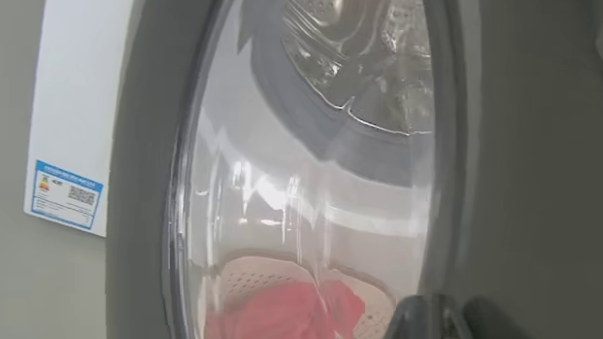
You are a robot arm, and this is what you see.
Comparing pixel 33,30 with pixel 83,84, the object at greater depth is pixel 33,30.
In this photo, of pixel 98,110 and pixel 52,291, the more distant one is pixel 52,291.
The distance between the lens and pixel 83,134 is 594 mm.
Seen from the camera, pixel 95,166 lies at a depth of 633 mm.
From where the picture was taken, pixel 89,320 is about 663 mm away.
